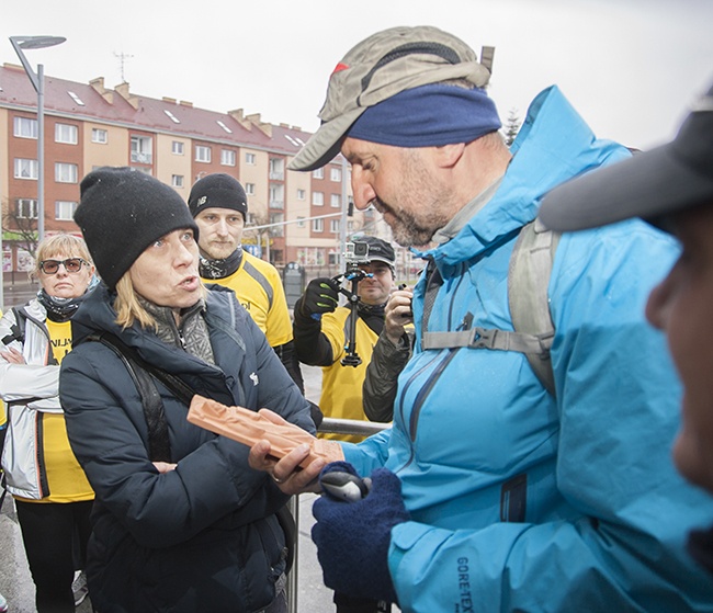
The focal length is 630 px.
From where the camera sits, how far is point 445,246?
1607 mm

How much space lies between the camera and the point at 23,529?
3.61 meters

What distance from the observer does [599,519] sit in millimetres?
1206

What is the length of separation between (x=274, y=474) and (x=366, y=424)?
4.56ft

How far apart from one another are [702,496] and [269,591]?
1.75 meters

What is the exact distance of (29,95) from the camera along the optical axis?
45.6m

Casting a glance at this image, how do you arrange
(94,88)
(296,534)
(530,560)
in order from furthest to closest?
(94,88) > (296,534) > (530,560)

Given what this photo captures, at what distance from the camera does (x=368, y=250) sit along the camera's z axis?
14.1 ft

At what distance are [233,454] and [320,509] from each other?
817 millimetres

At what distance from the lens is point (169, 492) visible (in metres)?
2.11

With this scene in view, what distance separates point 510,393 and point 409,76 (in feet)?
2.80

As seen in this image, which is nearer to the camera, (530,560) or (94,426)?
(530,560)

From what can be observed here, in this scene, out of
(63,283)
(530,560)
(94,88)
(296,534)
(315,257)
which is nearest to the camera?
(530,560)

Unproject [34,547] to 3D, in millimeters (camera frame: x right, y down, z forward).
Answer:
(-1791, 1342, 3523)

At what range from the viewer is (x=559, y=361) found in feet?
4.04

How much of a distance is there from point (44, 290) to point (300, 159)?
9.44 ft

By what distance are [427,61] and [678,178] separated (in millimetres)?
1118

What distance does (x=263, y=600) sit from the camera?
234 cm

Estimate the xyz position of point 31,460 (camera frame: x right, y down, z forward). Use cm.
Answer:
(-184, 87, 359)

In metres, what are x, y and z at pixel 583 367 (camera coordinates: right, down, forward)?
(0.42, 0.11, 1.17)

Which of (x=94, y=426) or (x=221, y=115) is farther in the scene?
(x=221, y=115)

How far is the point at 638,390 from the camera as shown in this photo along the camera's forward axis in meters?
1.09

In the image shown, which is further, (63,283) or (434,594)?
(63,283)
